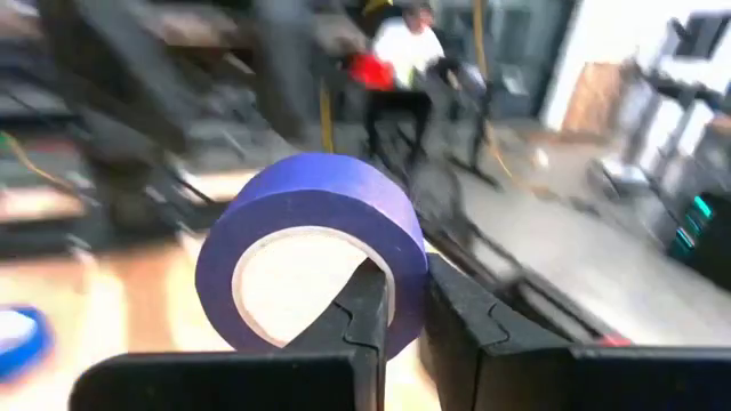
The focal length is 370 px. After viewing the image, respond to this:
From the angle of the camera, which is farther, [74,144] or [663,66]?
[663,66]

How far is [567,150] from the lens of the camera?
157.41 inches

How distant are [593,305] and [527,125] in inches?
117.92

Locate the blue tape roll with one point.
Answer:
[311, 247]

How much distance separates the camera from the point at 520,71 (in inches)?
157.03

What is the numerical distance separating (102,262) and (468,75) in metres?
2.638

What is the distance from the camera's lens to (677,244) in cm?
229.2

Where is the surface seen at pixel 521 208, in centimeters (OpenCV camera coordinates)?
(107.6, 1.8, 267.2)

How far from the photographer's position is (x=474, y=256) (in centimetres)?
49.8

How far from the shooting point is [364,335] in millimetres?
63

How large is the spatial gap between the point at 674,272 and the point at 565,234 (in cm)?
59.3

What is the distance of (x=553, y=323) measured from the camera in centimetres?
36.6

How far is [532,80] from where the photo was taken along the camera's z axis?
4.075 metres

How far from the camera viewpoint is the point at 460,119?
13.127 feet

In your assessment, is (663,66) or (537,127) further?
(537,127)

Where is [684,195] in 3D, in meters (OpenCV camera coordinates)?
(1.976, -0.063, 2.324)

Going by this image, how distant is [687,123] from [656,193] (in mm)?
553

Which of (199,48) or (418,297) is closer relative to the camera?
(418,297)
